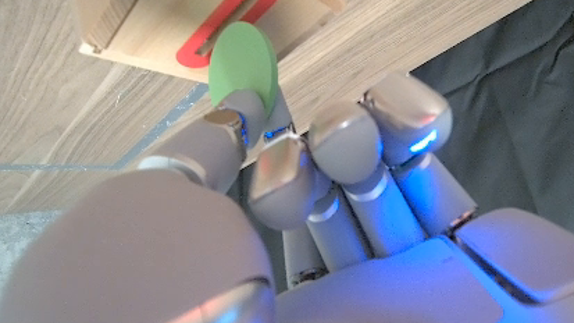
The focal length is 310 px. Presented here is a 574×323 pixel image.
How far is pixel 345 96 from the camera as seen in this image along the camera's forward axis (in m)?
0.492

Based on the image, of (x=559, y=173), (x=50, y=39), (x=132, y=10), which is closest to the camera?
(x=132, y=10)

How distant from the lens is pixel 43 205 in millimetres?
597

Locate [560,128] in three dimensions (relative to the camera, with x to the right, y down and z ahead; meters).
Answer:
(0.368, -0.042, 0.367)

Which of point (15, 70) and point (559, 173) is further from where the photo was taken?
point (559, 173)

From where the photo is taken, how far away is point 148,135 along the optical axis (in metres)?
0.444

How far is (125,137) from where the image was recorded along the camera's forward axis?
1.419 ft

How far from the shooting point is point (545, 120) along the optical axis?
378 mm

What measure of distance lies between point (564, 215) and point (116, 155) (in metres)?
0.626

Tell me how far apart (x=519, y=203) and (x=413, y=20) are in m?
0.285

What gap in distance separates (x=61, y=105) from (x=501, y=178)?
1.764 feet

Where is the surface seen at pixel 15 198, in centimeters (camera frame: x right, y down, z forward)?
(-39.8, 5.5, 53.4)

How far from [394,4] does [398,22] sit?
35mm

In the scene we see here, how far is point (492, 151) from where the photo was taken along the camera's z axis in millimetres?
421

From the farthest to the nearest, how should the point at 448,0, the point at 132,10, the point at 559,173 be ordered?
the point at 559,173, the point at 448,0, the point at 132,10

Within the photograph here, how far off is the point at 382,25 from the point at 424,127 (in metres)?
0.303

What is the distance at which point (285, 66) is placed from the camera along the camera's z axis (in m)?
0.371

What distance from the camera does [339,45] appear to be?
1.171ft

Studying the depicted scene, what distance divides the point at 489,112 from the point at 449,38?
0.386 feet

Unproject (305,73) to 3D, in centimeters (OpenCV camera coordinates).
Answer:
(2.5, -10.0, 39.7)

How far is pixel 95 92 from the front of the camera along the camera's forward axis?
334mm

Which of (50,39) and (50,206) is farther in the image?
(50,206)

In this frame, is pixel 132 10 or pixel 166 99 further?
pixel 166 99
